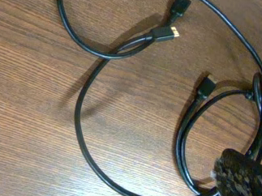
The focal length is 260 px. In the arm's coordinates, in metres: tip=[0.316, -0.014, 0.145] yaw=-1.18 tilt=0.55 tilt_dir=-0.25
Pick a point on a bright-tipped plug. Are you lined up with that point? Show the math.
Bright-tipped plug: pixel (171, 30)
Where the gripper would land: (37, 99)
Gap right in the picture ≈ 0.139 m
Gap up in the picture ≈ 0.070 m
Picture right, in the arm's axes = (cos(yaw), sin(yaw)) = (cos(-1.18), sin(-1.18)) = (0.381, -0.925)
Picture up, in the arm's axes = (-sin(yaw), cos(yaw)) = (0.925, 0.381)
Move = gap right × picture right + gap up × picture up = 0.139 × (0.381, -0.925) + 0.070 × (0.925, 0.381) = (0.118, -0.102) m
New position = tip + move = (0.316, -0.014) + (0.118, -0.102) = (0.434, -0.116) m
Length of the move = √(0.118² + (-0.102)²) = 0.156 m
Lined up (within 0.02 m)? 0.156 ≥ 0.02, so no
